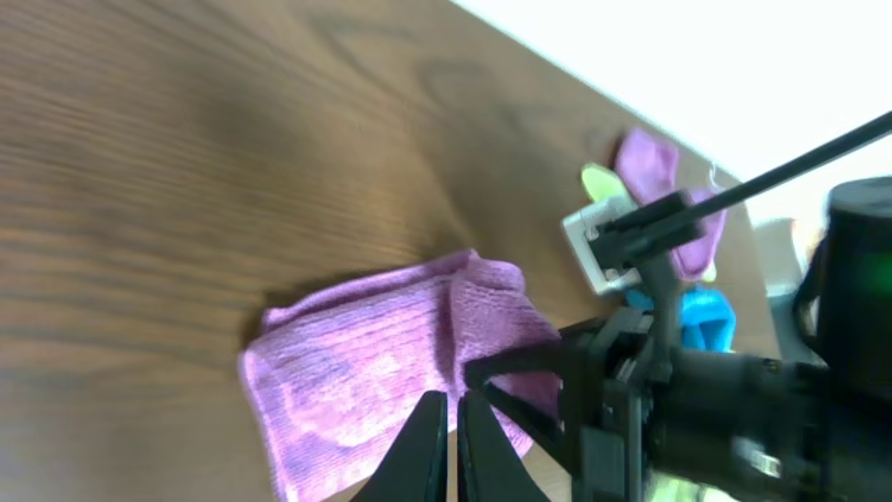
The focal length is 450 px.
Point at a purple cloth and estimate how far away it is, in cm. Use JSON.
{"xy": [372, 343], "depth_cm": 28.5}
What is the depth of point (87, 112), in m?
0.230
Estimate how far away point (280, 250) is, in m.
0.277
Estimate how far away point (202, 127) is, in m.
0.265
